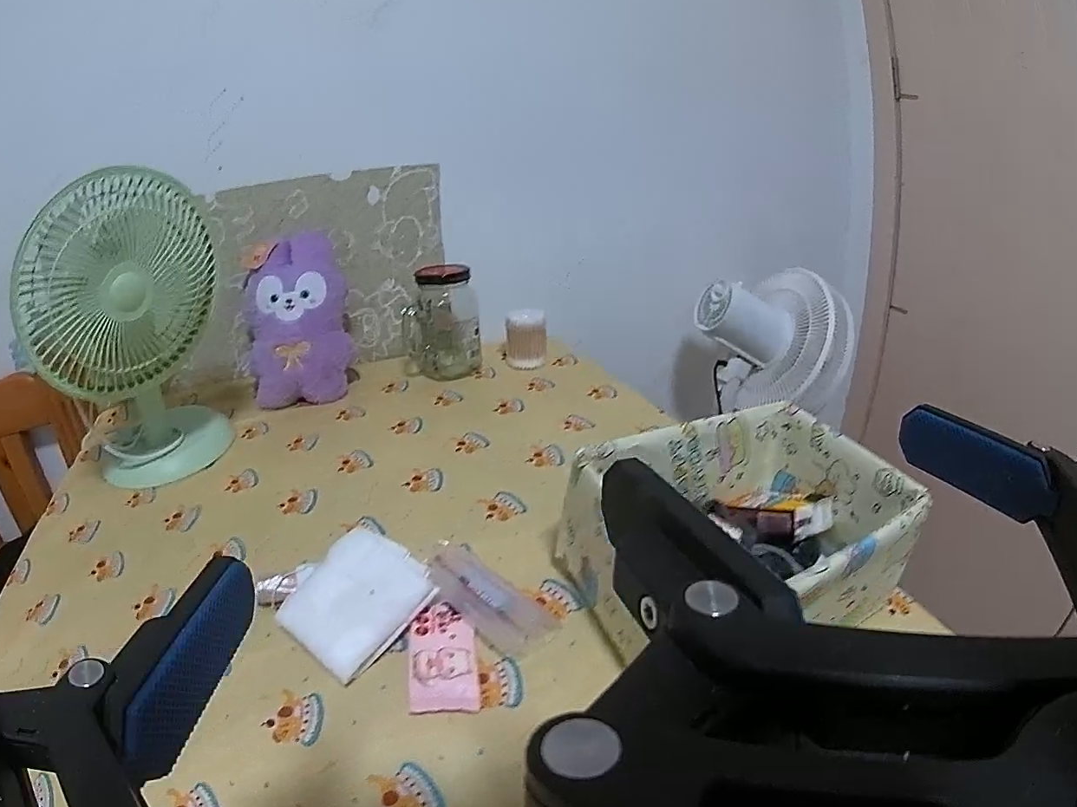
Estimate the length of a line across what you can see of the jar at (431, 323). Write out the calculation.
Real size ≈ 9.8 cm
Edge pixels: (403, 325), (478, 320)
Size in the image = √((478 − 403)² + (325 − 320)²) = 75 px
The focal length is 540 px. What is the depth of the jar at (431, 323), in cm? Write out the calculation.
Distance = focal length × real size ÷ size in the image = 540 × 9.8 ÷ 75 = 70.6 cm
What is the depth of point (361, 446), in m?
0.551
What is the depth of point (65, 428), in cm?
62.4
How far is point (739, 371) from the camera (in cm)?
81.9
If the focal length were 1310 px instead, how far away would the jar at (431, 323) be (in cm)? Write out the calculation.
Distance = focal length × real size ÷ size in the image = 1310 × 9.8 ÷ 75 = 171.2 cm
